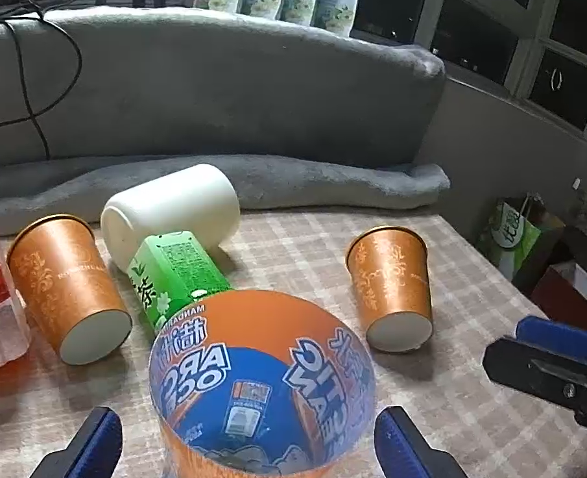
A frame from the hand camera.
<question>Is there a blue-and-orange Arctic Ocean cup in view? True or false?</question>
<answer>True</answer>
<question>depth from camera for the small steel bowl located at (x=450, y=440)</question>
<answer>No small steel bowl in view</answer>
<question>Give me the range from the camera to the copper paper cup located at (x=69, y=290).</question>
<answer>About 204 mm</answer>
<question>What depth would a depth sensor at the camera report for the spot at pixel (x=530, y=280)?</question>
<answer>About 759 mm</answer>
